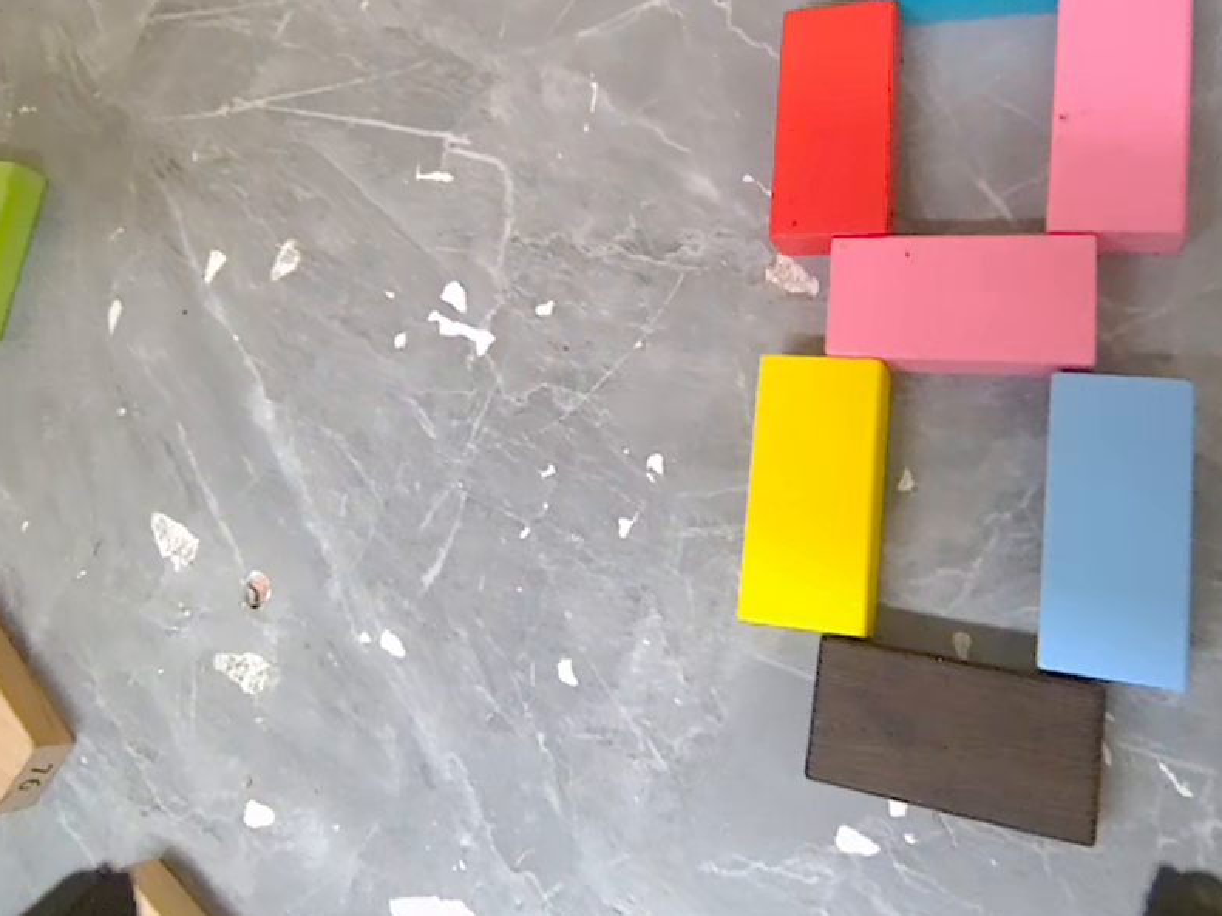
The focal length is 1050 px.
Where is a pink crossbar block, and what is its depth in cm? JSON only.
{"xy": [957, 300], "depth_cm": 24.4}
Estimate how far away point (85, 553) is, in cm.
33.5
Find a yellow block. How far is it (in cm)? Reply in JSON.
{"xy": [818, 496], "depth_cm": 24.4}
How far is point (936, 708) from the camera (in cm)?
22.4
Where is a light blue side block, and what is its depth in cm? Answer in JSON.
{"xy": [1113, 530], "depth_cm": 22.0}
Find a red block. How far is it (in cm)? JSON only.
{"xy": [833, 127], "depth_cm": 26.3}
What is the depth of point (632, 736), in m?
0.260
